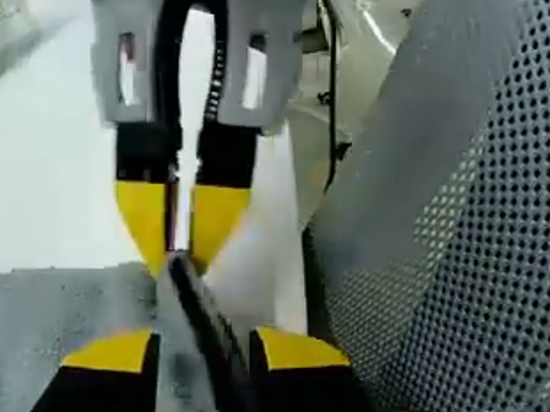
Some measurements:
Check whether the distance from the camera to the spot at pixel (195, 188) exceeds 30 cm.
No
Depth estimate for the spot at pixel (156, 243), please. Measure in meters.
0.146 m
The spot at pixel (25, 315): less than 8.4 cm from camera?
No
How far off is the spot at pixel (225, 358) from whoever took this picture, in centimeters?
9.3 cm
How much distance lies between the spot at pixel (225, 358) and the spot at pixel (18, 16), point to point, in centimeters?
71.3 cm
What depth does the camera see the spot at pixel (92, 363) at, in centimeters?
8.4 cm
